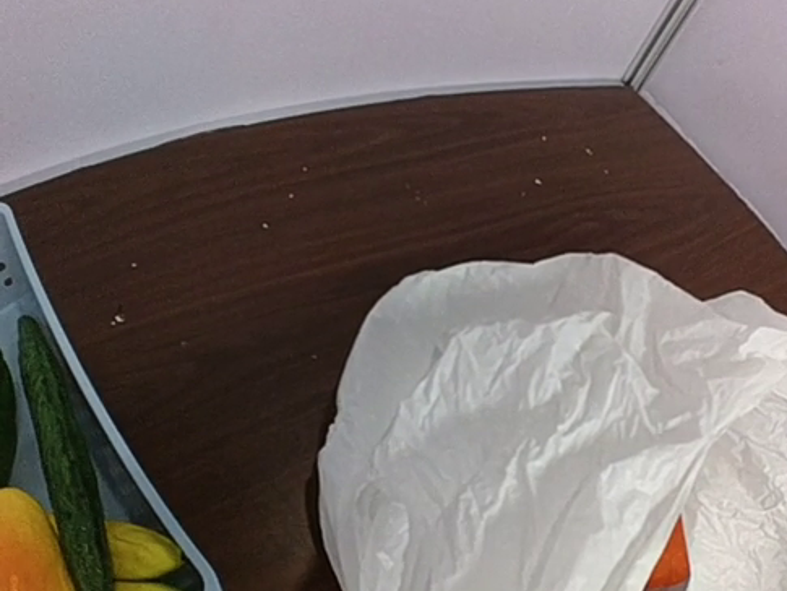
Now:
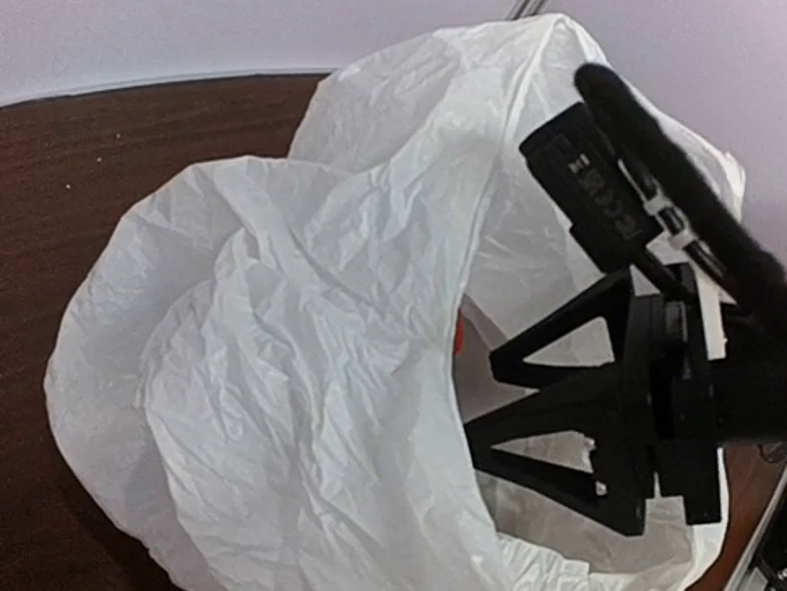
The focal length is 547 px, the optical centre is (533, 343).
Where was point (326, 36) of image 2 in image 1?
[489, 53]
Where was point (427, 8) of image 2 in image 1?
[583, 22]
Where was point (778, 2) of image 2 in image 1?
out of view
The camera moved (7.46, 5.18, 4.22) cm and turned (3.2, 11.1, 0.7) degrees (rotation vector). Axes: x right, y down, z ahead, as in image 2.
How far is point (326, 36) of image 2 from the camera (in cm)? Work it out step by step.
In image 1: (489, 53)
Lens distortion: too large to triangulate
Depth ≈ 55.6 cm
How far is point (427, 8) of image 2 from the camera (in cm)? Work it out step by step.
In image 1: (583, 22)
Lens distortion: too large to triangulate
Depth ≈ 62.7 cm
